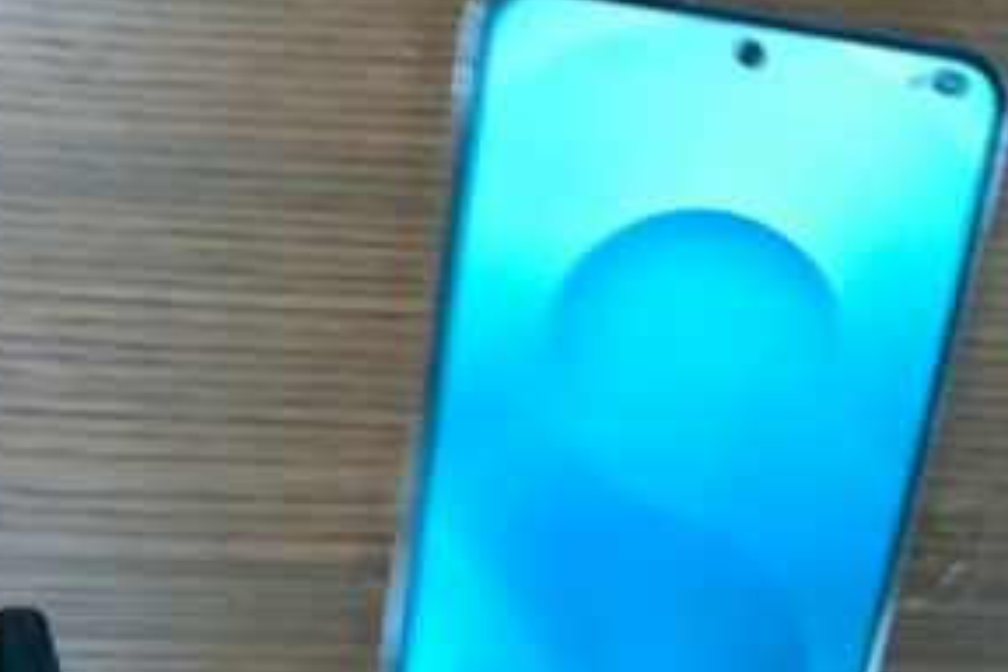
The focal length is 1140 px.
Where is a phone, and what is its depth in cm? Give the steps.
Location: (733, 162)
Opposite edges: (425, 431), (914, 495)
Apparent size = √((914 - 425)² + (495 - 431)²) = 493 px
Actual size ≈ 7.2 cm
Distance = focal length × actual size / apparent size = 1140 × 7.2 / 493 = 16.6 cm
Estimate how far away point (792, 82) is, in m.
0.150
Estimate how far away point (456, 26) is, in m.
0.154
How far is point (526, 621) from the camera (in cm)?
16.6
